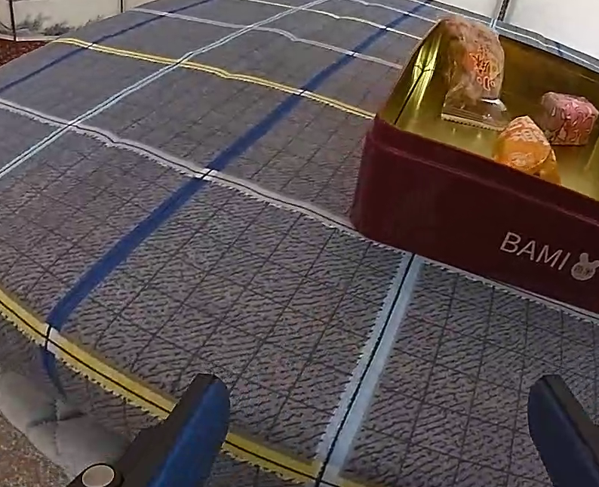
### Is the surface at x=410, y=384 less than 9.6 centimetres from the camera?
No.

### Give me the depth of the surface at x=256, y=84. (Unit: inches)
Approximately 11.9 inches.

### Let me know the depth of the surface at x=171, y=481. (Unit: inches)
Approximately 3.0 inches.

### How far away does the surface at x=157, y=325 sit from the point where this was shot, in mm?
Approximately 154 millimetres.

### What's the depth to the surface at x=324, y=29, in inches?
Approximately 16.7 inches.

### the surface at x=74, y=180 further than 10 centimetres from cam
Yes.

